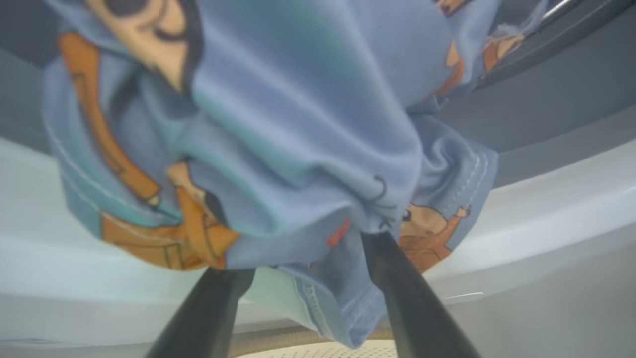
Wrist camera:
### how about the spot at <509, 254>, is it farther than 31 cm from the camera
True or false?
False

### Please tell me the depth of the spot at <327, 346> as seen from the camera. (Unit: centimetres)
Somewhere near 21.5 cm.

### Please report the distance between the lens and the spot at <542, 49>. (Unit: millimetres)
115 mm, roughly.

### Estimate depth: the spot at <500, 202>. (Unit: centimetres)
12.6 cm or so.

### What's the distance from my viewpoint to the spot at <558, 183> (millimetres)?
Estimated at 116 mm.

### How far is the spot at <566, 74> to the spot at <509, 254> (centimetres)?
About 10.7 cm.

